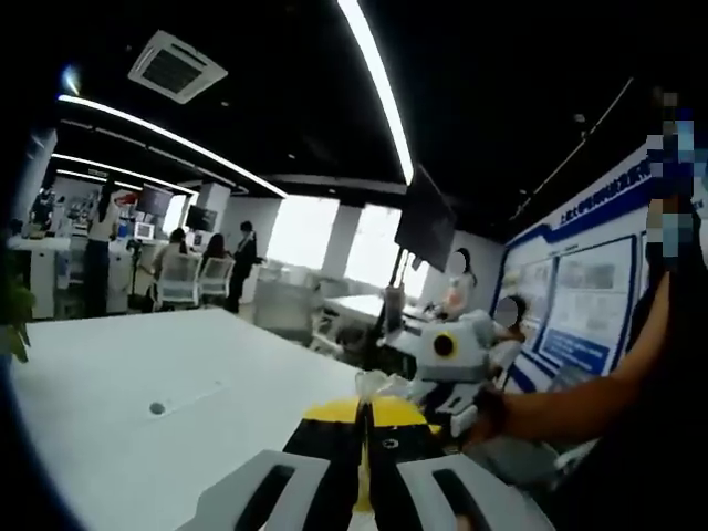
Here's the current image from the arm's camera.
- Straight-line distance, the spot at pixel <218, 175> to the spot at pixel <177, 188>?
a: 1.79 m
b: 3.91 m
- a: 1.79 m
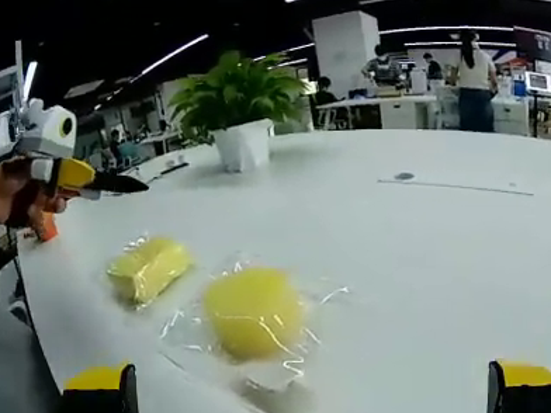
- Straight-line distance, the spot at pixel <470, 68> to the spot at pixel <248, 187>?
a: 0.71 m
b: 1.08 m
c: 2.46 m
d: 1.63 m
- c: 2.46 m
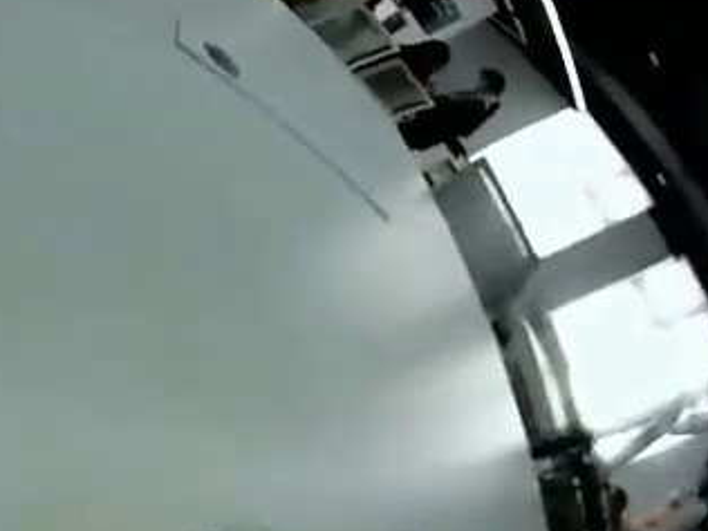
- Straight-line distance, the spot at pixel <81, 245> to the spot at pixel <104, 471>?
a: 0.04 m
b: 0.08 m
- b: 0.08 m
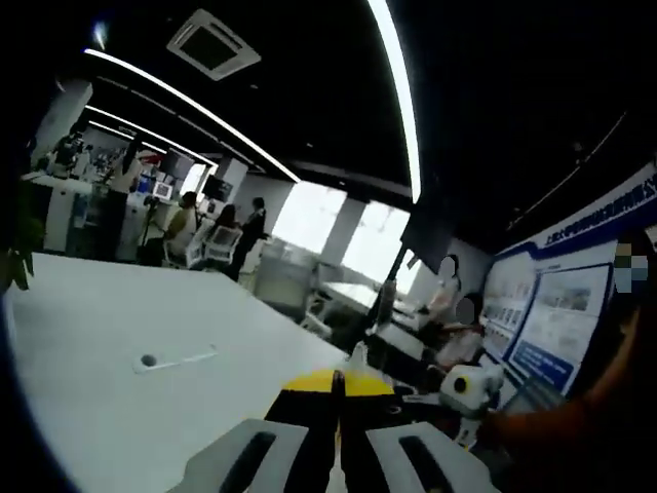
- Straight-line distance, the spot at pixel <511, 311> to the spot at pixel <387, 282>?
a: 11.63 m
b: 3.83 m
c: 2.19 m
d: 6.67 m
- c: 2.19 m
